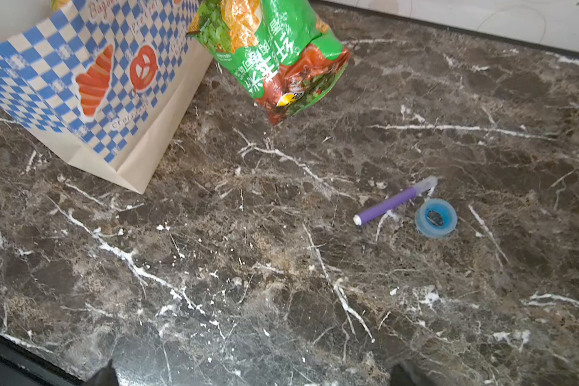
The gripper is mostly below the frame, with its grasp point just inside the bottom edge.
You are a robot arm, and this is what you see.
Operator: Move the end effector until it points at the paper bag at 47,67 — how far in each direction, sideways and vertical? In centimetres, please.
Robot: Shift 18.8 cm left and 6.9 cm up.
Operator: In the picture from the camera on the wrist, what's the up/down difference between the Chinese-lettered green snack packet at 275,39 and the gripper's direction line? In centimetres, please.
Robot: Moving 9.0 cm up aligns it.
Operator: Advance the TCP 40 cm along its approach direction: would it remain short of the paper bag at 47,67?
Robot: No
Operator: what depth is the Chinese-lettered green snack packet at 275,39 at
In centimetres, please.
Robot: It's roughly 25.2 cm from the lens.
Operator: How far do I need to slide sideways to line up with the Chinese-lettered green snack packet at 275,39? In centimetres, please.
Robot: Around 1.4 cm right.
